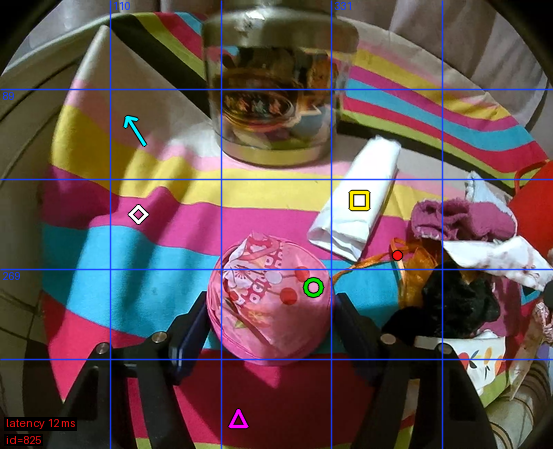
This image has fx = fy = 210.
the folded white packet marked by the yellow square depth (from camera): 138 millimeters.
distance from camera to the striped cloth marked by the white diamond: 127 millimeters.
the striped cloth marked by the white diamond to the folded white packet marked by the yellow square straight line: 155 millimeters.
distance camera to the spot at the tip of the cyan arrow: 135 millimeters.
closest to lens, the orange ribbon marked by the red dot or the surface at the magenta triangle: The surface at the magenta triangle.
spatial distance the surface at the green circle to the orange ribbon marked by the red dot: 75 millimeters.
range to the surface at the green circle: 107 millimeters.
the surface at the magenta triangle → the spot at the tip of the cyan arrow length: 244 millimeters.
